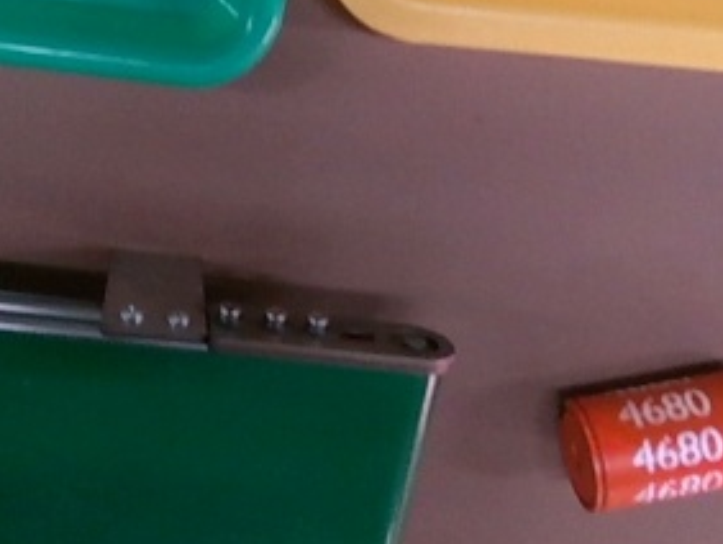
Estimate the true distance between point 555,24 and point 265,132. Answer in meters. Approximately 0.108 meters.
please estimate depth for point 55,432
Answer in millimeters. Approximately 314 millimeters.
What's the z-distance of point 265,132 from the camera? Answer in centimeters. Approximately 35.8 centimeters.
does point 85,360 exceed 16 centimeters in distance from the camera Yes.
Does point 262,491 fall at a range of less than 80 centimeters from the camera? Yes.
